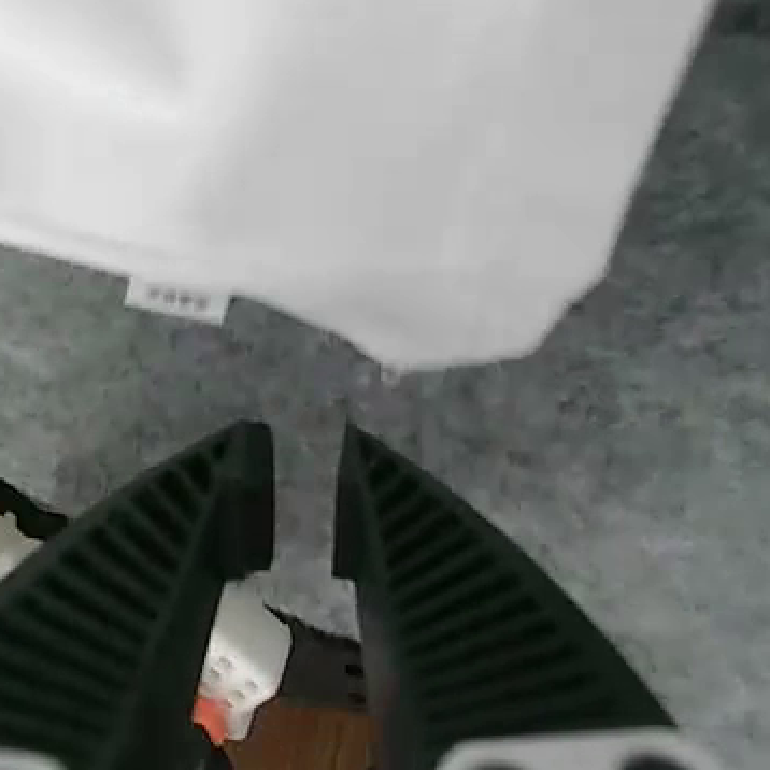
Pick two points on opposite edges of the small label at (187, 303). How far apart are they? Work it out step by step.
Real span ≈ 1.8 cm
Edges: (127, 292), (227, 311)
Span in pixels = √((227 − 127)² + (311 − 292)²) = 102 px
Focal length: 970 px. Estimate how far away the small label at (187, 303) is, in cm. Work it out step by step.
Depth = focal length × real span ÷ span in pixels = 970 × 1.8 ÷ 102 = 17.1 cm
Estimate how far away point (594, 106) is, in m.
0.122
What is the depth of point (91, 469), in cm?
20.9
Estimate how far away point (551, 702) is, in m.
0.085
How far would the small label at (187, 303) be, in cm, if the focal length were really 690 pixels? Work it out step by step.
Depth = focal length × real span ÷ span in pixels = 690 × 1.8 ÷ 102 = 12.2 cm
